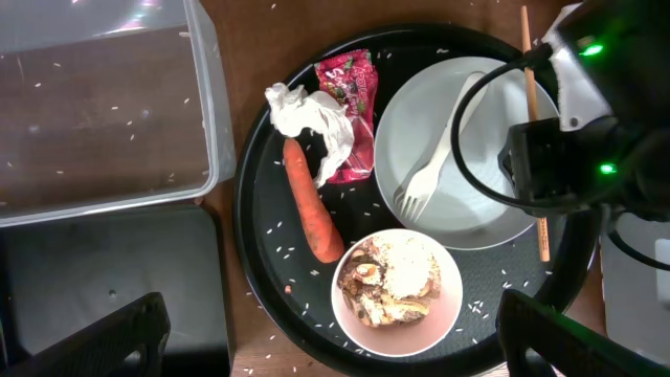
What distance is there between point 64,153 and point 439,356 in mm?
451

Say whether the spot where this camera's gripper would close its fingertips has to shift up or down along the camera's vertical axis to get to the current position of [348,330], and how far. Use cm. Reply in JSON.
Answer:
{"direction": "down", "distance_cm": 9.7}

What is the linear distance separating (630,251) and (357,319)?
267 millimetres

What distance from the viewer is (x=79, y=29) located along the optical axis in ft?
1.125

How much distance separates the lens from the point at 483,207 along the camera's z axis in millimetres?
349

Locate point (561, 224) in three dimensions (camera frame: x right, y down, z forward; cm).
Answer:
(23.4, 3.7, 35.0)

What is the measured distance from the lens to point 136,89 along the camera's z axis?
0.349 meters

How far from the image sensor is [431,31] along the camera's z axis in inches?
12.91

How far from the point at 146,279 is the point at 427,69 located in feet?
1.181

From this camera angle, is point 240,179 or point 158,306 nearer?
point 158,306

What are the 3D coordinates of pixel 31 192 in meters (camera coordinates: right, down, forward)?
(-0.321, 0.003, 0.355)

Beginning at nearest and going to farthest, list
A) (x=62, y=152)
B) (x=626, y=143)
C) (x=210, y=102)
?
(x=626, y=143)
(x=210, y=102)
(x=62, y=152)

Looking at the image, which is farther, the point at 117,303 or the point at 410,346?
the point at 117,303

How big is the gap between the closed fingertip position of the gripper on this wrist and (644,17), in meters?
0.156

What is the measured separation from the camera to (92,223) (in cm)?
35.6

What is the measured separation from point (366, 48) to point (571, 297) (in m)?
0.323

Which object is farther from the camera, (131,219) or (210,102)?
(131,219)

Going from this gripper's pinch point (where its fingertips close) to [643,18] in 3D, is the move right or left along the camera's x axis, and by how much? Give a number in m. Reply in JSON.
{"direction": "right", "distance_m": 0.116}

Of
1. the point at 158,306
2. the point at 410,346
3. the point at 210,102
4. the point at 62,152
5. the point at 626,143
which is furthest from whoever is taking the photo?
the point at 62,152

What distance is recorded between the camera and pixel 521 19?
34.3 cm

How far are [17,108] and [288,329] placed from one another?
36.3cm

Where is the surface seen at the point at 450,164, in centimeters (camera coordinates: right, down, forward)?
(11.7, -2.5, 34.8)

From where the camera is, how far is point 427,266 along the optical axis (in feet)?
1.089

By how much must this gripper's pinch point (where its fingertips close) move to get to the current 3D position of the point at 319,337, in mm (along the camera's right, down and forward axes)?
(-16, 123, 264)

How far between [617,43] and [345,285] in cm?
26.2

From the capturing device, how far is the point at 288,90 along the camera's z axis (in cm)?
32.5

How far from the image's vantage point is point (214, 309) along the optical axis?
36.0cm
